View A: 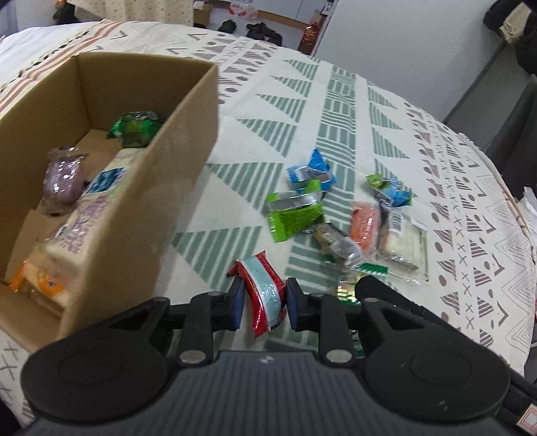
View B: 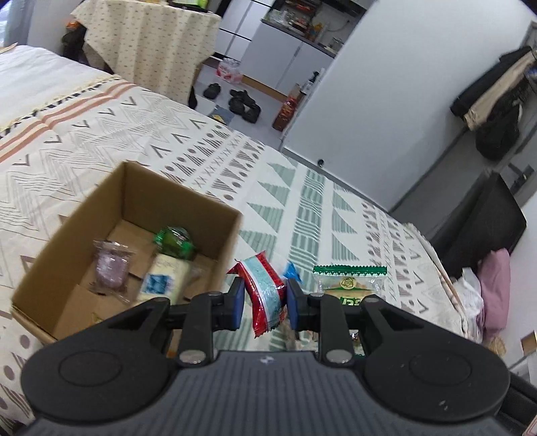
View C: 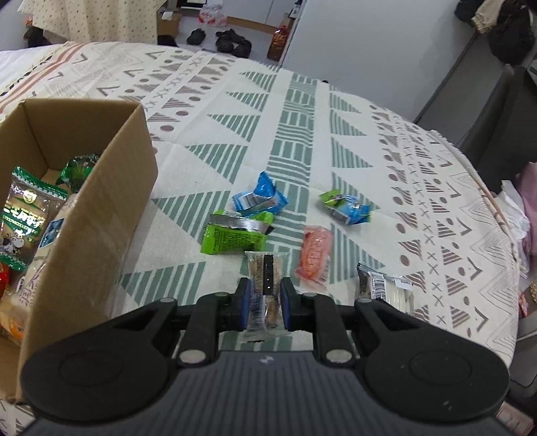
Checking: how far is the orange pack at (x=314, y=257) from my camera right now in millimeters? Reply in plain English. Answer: It's about 212 mm away.
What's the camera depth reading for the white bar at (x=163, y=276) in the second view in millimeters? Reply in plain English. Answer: Looks like 236 mm.
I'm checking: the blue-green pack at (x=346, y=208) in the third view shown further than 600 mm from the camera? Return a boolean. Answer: false
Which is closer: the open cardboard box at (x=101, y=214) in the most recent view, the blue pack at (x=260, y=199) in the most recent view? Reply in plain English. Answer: The open cardboard box is in front.
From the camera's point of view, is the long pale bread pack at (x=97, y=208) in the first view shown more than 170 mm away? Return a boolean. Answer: false
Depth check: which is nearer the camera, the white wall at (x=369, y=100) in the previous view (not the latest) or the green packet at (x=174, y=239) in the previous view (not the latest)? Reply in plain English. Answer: The green packet sits closer.
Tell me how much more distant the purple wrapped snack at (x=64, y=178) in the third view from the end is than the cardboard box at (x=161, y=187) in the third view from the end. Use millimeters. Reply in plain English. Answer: It's 29 mm farther away.
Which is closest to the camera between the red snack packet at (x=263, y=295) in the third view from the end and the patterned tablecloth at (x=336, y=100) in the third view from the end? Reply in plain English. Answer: The red snack packet is nearer the lens.
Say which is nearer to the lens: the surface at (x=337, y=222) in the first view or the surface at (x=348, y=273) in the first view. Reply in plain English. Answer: That's the surface at (x=348, y=273) in the first view.
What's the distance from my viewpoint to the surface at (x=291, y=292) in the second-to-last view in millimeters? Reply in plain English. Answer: About 119 mm.
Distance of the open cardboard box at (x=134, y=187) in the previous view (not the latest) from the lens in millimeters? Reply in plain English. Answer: Maybe 255 mm.
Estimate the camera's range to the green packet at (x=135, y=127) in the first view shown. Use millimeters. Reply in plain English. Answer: Roughly 168 mm.
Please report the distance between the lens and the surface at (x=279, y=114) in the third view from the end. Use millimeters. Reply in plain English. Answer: I'd estimate 301 mm.
